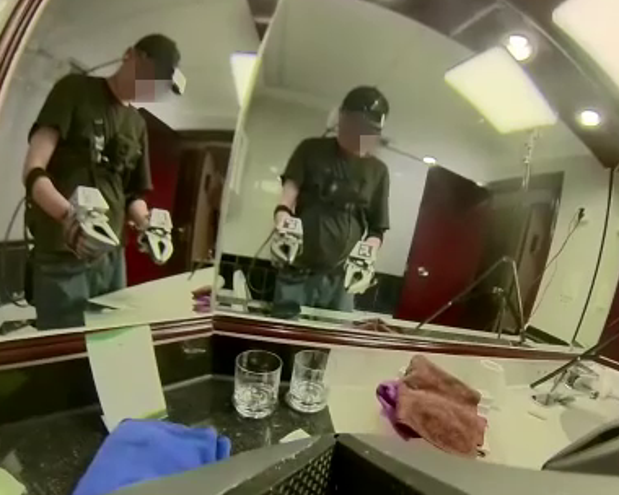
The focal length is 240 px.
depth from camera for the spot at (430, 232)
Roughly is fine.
It's 188 centimetres away.
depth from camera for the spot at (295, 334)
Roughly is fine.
It's 45 centimetres away.
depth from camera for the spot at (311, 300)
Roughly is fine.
It's 108 centimetres away.
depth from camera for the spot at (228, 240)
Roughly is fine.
It's 184 centimetres away.
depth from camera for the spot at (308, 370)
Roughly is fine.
It's 37 centimetres away.
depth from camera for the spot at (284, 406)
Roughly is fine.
It's 38 centimetres away.
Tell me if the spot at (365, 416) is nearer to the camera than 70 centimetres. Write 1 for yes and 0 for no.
1
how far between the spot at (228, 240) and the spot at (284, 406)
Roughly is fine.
Looks like 160 centimetres.
